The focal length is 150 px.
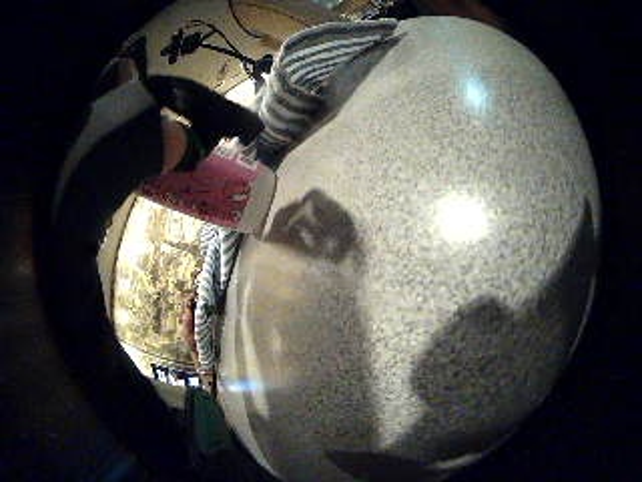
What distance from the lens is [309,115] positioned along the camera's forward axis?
7.8 centimetres

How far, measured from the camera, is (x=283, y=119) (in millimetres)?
79

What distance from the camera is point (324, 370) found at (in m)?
0.024

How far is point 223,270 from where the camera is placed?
14.5 cm

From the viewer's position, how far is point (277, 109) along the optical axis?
0.072 m

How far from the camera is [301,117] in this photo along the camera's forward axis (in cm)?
7.8

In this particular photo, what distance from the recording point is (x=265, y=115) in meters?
0.077
